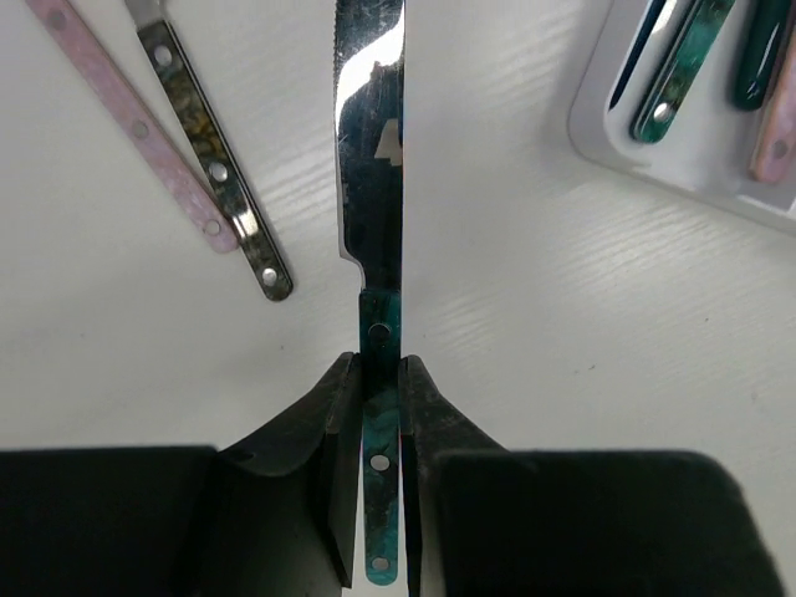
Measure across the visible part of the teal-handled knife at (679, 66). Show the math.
Actual size ≈ 1.3 cm
Edges: (664, 59), (695, 75)
Size in pixels = √((695 − 664)² + (75 − 59)²) = 35 px
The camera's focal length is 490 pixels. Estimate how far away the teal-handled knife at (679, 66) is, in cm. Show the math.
Depth = focal length × actual size ÷ size in pixels = 490 × 1.3 ÷ 35 = 18.2 cm
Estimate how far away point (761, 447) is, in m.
0.237
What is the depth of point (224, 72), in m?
0.188
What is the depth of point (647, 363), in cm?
22.5
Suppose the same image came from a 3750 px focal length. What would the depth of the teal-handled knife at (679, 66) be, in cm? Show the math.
Depth = focal length × actual size ÷ size in pixels = 3750 × 1.3 ÷ 35 = 139.3 cm
